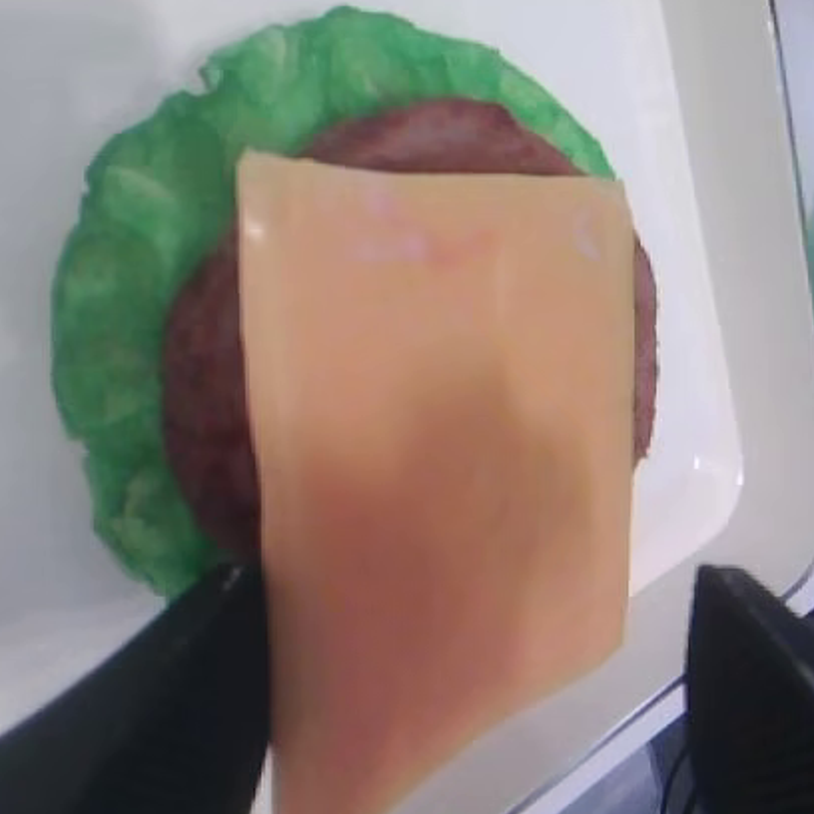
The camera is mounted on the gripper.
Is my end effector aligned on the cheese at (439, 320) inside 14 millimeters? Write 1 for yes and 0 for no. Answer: 0
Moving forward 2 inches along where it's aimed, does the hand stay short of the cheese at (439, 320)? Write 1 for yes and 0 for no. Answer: 0
